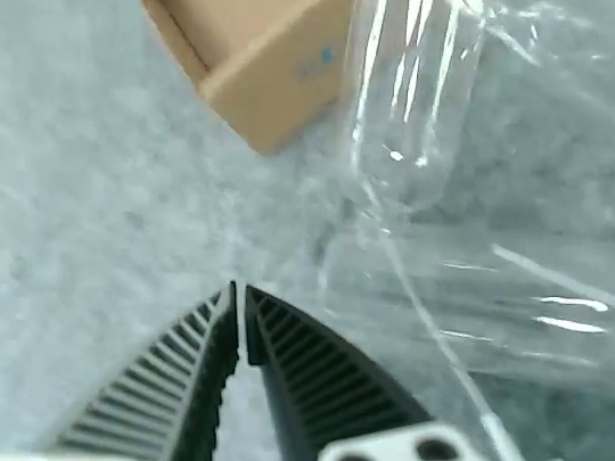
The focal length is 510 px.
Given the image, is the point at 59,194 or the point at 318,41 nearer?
the point at 318,41

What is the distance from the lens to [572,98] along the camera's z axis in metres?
0.211

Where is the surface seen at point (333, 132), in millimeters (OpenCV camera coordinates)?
(13, -48, 253)

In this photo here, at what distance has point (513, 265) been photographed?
20.5 centimetres

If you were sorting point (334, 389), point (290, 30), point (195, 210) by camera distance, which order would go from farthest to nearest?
point (195, 210), point (290, 30), point (334, 389)

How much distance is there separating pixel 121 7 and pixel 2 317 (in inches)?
8.71

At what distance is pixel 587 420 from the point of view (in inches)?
7.21

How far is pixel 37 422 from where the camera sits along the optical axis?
0.288m

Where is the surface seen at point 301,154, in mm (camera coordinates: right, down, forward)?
(-3, -39, 259)

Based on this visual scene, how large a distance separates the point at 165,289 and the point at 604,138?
21.5 centimetres

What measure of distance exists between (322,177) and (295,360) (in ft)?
0.528

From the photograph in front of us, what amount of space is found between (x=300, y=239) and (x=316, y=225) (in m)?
0.010

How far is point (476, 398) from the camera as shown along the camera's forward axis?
198 mm

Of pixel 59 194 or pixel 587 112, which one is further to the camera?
pixel 59 194

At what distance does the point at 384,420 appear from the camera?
83 mm

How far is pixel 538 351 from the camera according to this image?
0.194m

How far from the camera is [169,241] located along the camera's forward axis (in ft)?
0.931

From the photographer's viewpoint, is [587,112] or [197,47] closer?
[587,112]

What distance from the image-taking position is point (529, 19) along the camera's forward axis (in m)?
0.224

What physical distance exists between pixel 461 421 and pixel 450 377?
0.016m

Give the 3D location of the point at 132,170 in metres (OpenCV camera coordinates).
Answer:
(-0.106, -0.037, 0.306)

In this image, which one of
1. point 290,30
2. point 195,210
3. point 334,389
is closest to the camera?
point 334,389

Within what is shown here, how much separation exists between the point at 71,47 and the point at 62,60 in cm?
1.2
